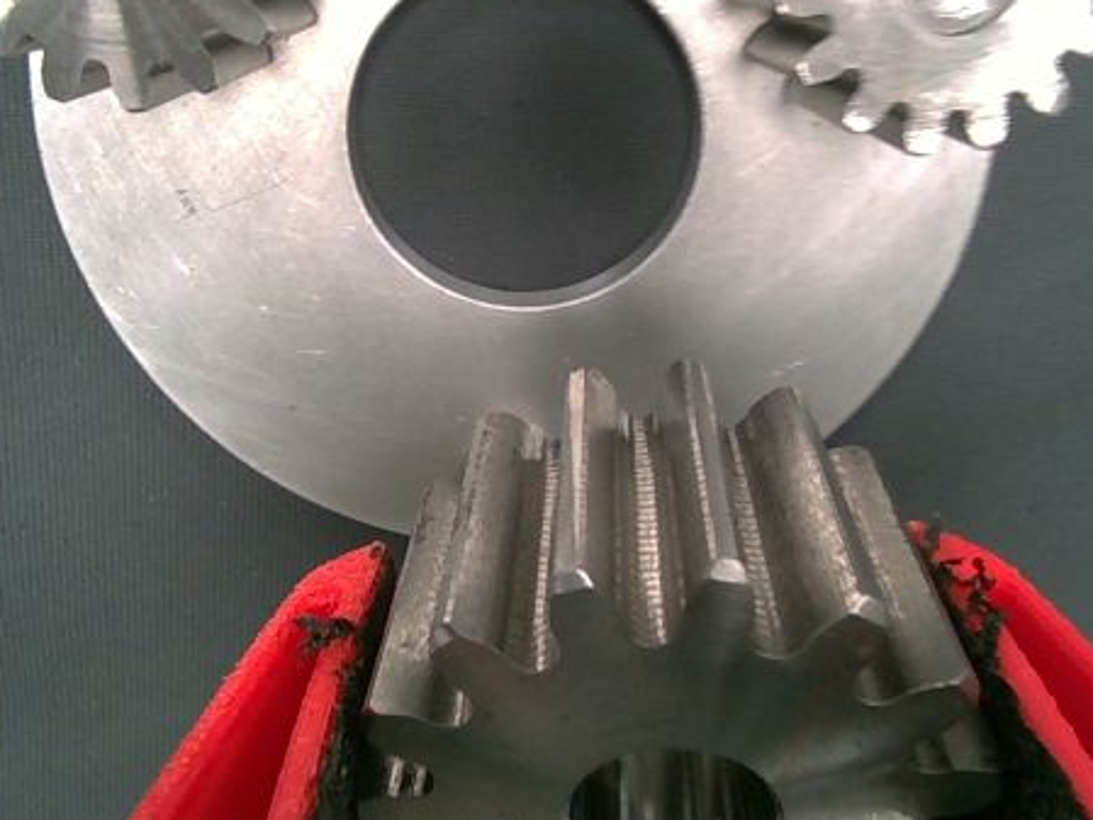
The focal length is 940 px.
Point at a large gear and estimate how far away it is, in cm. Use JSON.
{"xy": [677, 672], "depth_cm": 6.8}
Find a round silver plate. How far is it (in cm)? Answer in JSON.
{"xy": [337, 361], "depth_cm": 14.6}
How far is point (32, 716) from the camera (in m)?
0.177
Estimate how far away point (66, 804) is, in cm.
18.5
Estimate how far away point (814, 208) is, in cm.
14.1
